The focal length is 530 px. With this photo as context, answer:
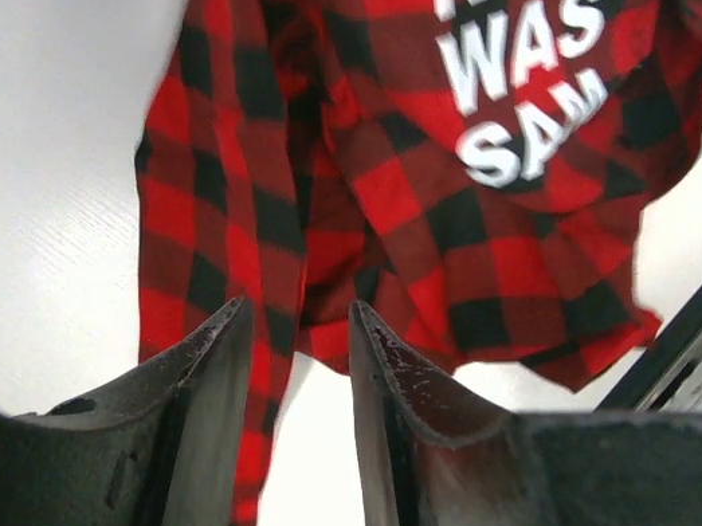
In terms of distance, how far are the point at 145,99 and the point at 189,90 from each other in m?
0.048

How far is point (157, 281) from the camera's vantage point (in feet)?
1.168

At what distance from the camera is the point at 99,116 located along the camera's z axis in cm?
35.3

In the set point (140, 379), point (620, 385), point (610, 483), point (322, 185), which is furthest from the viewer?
point (620, 385)

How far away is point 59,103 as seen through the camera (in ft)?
1.150

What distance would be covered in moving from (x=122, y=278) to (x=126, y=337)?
0.043 m

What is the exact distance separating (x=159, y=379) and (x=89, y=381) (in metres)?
0.328

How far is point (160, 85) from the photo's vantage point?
0.345 m

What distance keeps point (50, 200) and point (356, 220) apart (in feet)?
0.708

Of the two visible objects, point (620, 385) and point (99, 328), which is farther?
point (620, 385)

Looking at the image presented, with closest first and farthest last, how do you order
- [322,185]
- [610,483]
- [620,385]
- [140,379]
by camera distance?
[610,483], [140,379], [322,185], [620,385]

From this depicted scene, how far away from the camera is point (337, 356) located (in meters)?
0.361

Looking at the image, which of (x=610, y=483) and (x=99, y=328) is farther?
(x=99, y=328)

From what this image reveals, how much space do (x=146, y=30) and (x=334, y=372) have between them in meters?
0.273

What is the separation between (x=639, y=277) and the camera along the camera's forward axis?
0.396 meters

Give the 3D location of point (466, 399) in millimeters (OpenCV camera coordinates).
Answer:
(18, 21, 84)

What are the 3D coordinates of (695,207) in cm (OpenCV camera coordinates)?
(25.2, -4.1, 39.4)

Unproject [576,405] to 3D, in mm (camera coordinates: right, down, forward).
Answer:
(167, 106, 401)

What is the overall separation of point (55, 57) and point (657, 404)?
506 millimetres

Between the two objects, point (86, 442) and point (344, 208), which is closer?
point (86, 442)

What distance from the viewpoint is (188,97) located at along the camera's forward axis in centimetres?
33.1

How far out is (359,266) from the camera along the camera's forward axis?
358 millimetres

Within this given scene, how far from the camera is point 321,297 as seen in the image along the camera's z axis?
0.356 m
